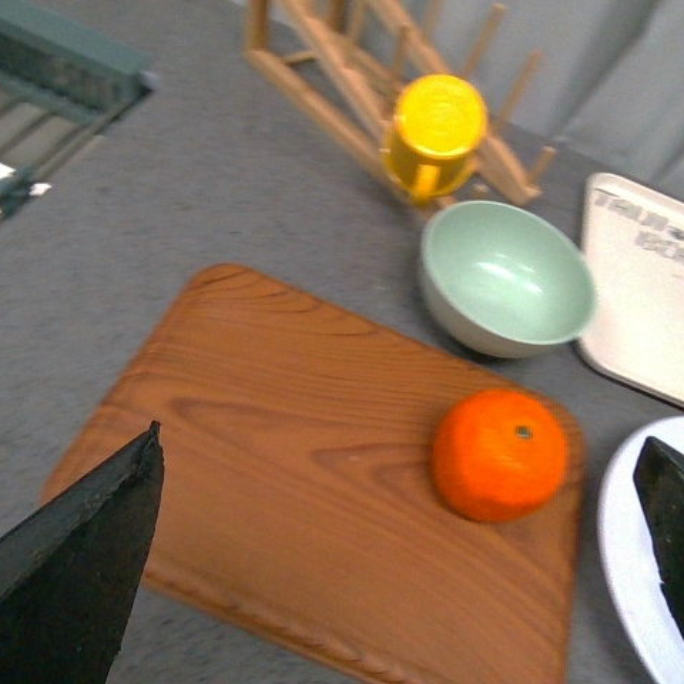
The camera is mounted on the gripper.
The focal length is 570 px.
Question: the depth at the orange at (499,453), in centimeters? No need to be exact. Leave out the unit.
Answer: 31

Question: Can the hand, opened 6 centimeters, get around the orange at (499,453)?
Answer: no

